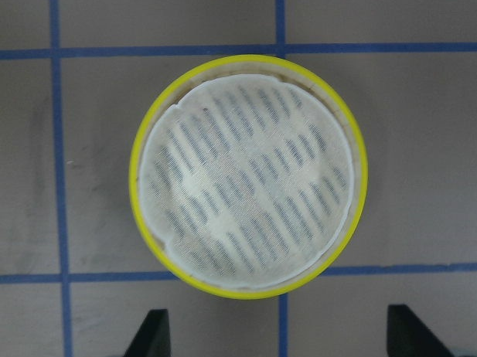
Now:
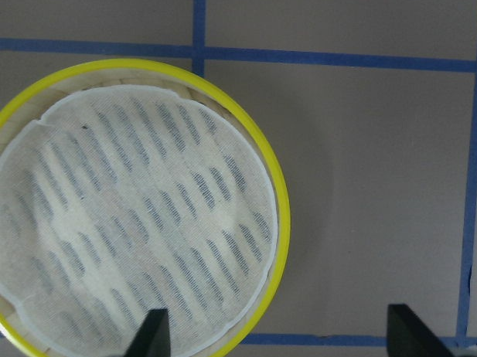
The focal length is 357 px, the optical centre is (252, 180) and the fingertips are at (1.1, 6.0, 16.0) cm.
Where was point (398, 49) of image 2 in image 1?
[433, 37]
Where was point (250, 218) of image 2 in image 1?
[330, 171]
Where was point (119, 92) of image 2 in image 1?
[230, 81]
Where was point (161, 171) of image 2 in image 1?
[262, 140]
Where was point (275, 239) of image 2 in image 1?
[352, 185]
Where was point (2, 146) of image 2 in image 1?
[152, 125]
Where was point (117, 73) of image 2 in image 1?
[231, 66]
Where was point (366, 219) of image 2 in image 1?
[415, 171]
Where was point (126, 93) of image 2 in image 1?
[235, 81]
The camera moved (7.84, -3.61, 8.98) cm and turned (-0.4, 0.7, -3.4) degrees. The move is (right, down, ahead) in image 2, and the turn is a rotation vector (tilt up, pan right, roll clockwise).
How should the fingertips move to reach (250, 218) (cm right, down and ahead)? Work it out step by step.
In image 1: (330, 171)
Lens distortion: small
With the camera's turn undone = (330, 171) rotated by (0.4, -0.7, 3.4) degrees = (326, 173)
Shift in x = 326 - 250 = 76 px
Pixels from centre = 326 - 252 = 74 px
Depth = (focal length * move right - pixels from centre * move ahead) / shift = (357 * 7.84 - 74 * 8.98) / 76 = (2798.88 - 664.52) / 76 = 2134.36 / 76 = 28.1 cm
Right of the camera = (x - centre x) * depth / focal length = (250 - 252) * 28.1 / 357 = -0.2 cm
Down from the camera = (y - centre y) * depth / focal length = (218 - 180) * 28.1 / 357 = 3.0 cm
From the fingertips = (right, down, depth) - fingertips = (-0.2, 3.0, 28.1) - (1.1, 6.0, 16.0) = (-1.3, -3.0, 12.1) cm
Between the fingers? no
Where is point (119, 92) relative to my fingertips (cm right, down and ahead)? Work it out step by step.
In image 1: (230, 81)
Lens distortion: small
With the camera's turn undone = (230, 81) rotated by (0.4, -0.7, 3.4) degrees = (232, 77)
Shift in x = 232 - 119 = 113 px
Pixels from centre = 232 - 252 = -20 px
Depth = (focal length * move right - pixels from centre * move ahead) / shift = (357 * 7.84 - (-20) * 8.98) / 113 = (2798.88 - (-179.6)) / 113 = 2978.48 / 113 = 26.4 cm
Right of the camera = (x - centre x) * depth / focal length = (119 - 252) * 26.4 / 357 = -9.8 cm
Down from the camera = (y - centre y) * depth / focal length = (92 - 180) * 26.4 / 357 = -6.5 cm
From the fingertips = (right, down, depth) - fingertips = (-9.8, -6.5, 26.4) - (1.1, 6.0, 16.0) = (-10.9, -12.5, 10.4) cm
Between the fingers? no
